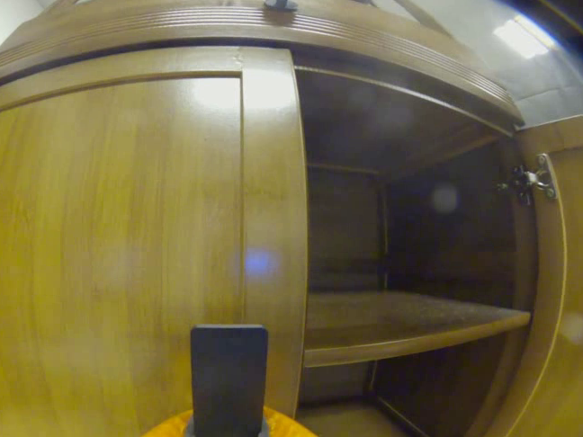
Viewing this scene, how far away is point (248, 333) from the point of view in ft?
0.328

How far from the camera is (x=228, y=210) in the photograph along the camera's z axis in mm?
140

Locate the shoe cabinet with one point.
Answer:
(228, 24)

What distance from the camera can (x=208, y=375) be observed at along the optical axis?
3.65 inches

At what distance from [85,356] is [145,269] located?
6.6cm

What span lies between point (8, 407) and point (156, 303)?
15.2cm

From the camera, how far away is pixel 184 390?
113 mm

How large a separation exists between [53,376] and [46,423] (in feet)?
0.157

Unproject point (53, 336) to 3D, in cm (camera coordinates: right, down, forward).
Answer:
(-12.6, 7.0, 10.3)

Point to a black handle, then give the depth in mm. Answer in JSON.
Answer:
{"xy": [228, 386], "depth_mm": 93}

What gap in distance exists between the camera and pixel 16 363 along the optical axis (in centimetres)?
9.0

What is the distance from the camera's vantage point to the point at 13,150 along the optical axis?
0.116 m

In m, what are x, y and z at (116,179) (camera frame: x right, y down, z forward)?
(-0.089, -0.027, 0.130)

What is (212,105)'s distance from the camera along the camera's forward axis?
151mm

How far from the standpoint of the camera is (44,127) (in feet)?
0.409

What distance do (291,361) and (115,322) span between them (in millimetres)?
92

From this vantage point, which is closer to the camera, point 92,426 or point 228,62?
point 92,426

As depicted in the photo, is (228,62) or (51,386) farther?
(228,62)
